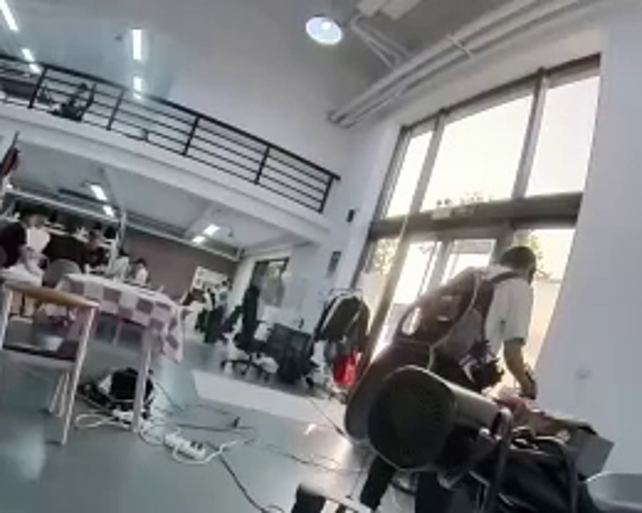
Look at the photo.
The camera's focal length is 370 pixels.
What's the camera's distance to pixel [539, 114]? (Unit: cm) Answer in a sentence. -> The depth of pixel [539, 114] is 407.3cm.
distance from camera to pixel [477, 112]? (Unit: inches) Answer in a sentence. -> Measured from the camera, pixel [477, 112] is 200.7in away.
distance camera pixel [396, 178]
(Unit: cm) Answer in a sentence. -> Pixel [396, 178] lies at roughly 627.2cm from the camera.
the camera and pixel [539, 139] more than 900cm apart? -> nope
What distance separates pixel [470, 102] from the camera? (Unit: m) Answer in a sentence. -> The depth of pixel [470, 102] is 5.262m.
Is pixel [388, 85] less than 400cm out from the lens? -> nope
